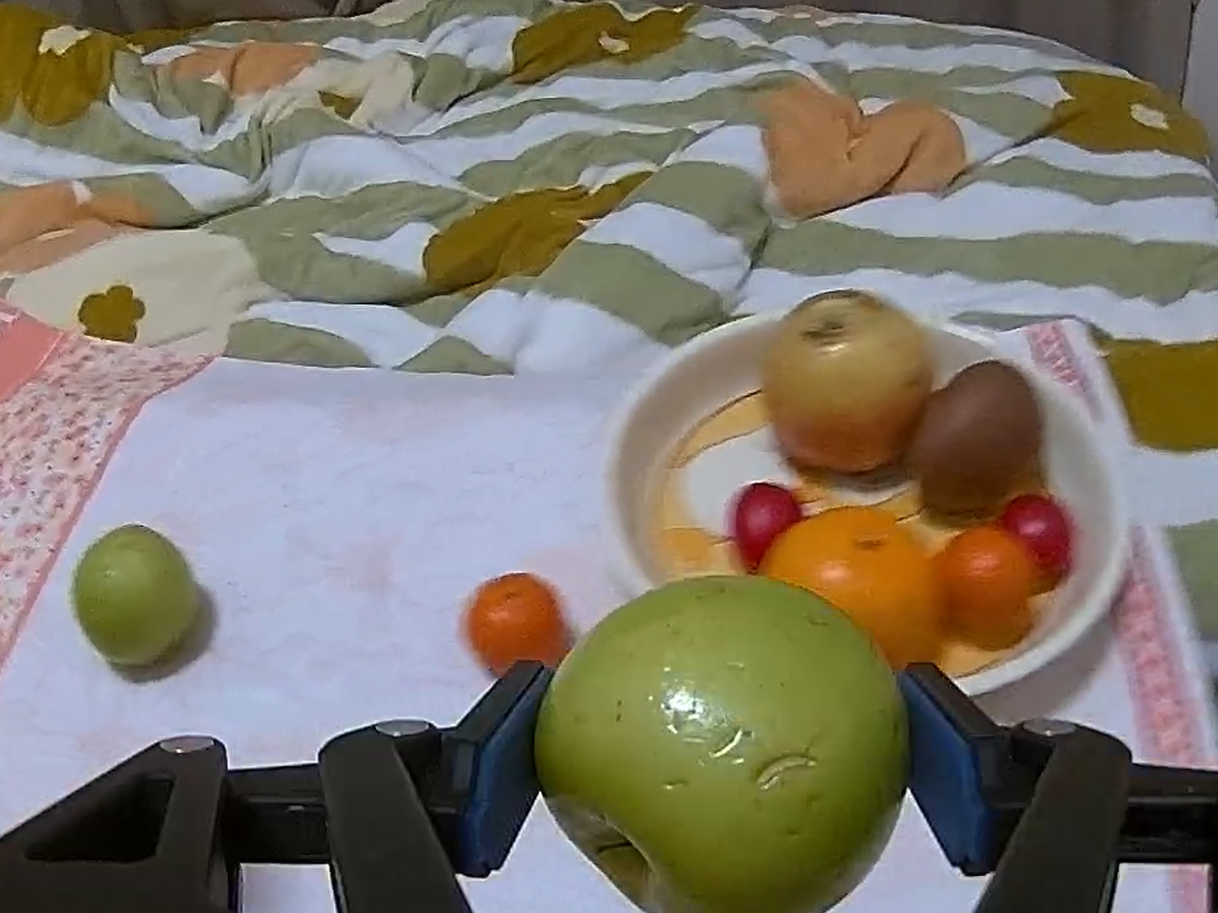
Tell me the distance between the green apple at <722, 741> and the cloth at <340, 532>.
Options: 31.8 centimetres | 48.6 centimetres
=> 31.8 centimetres
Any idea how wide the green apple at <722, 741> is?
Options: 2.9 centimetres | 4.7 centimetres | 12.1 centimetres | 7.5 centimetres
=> 4.7 centimetres
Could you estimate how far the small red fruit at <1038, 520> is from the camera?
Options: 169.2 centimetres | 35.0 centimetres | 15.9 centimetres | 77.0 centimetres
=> 35.0 centimetres
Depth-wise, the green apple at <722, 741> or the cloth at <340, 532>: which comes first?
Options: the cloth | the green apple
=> the green apple
